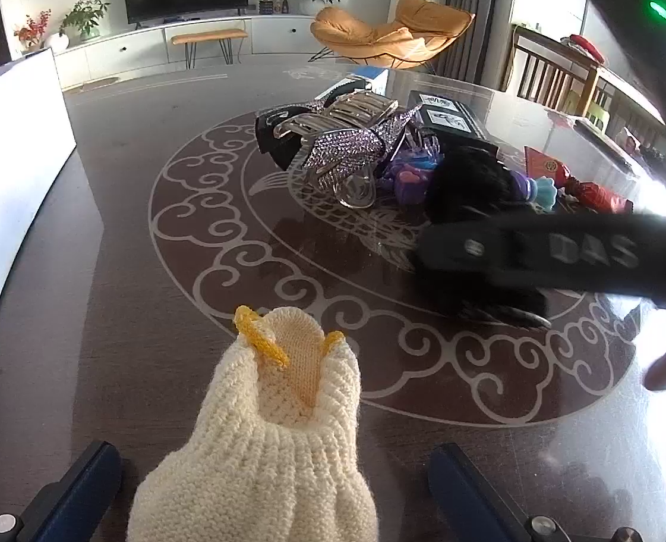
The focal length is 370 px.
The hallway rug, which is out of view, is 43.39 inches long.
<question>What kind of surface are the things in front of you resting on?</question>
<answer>A dark, glossy table with a swirling pattern</answer>
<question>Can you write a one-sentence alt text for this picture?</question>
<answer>A cream knitted item sits between gripper jaws on a dark, glossy table, with a pile of hair clips and other small items behind it.</answer>
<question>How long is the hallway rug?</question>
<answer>43.39 inches</answer>
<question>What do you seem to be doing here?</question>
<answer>Picking up or placing a knitted item</answer>
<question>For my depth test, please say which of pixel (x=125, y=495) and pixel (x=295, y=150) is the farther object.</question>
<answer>Pixel (x=295, y=150).</answer>
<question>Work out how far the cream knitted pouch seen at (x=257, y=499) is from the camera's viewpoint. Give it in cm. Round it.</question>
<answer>Roughly 6 cm.</answer>
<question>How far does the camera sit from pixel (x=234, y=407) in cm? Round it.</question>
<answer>Roughly 8 cm.</answer>
